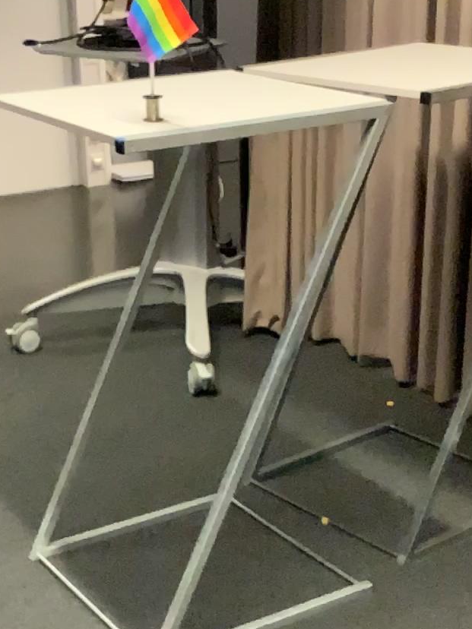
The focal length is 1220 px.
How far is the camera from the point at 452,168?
3569 millimetres

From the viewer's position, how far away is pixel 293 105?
7.66 ft

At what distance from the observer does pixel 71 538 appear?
2.96 metres

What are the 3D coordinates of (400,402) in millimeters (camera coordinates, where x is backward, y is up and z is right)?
(-3801, -273, 515)

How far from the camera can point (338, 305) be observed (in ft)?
13.5

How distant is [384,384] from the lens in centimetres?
393

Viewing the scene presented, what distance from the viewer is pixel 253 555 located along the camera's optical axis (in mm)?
2913

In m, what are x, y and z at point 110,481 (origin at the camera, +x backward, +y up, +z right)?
(-3.26, -0.45, -0.34)

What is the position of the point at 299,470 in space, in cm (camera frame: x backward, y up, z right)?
(-334, -43, 17)

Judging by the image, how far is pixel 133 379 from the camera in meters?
4.02

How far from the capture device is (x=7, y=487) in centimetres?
327

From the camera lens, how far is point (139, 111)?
7.44 ft
